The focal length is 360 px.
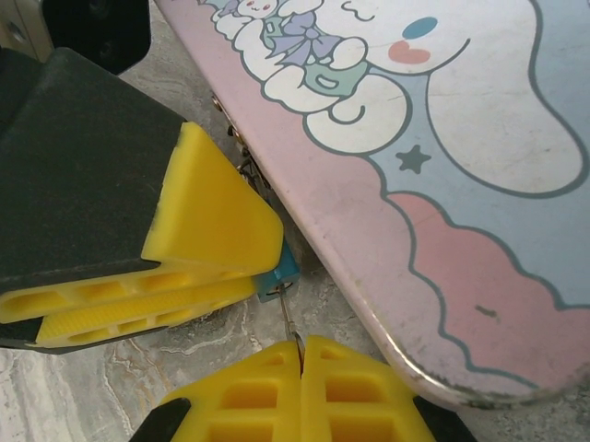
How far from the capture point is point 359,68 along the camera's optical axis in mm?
87

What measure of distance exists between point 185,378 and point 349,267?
97mm

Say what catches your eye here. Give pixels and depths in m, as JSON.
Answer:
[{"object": "thin key", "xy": [289, 323], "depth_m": 0.134}]

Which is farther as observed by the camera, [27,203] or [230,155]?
[230,155]

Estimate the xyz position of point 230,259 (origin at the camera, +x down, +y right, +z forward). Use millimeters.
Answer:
(9, -15, 83)

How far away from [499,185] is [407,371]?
0.038 metres

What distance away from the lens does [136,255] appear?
6.6cm

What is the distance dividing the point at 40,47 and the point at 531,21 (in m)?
0.136

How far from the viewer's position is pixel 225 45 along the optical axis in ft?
0.339

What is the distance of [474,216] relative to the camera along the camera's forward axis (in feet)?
0.220

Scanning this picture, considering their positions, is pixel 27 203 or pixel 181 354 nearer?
pixel 27 203

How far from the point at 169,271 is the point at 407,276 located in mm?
48

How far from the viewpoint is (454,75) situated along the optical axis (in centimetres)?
7.9

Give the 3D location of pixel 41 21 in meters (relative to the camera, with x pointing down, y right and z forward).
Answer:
(-0.058, -0.074, 0.104)

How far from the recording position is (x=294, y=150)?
0.273 ft

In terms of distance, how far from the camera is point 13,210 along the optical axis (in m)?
0.061

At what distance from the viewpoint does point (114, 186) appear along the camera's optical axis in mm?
70

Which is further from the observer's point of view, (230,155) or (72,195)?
(230,155)
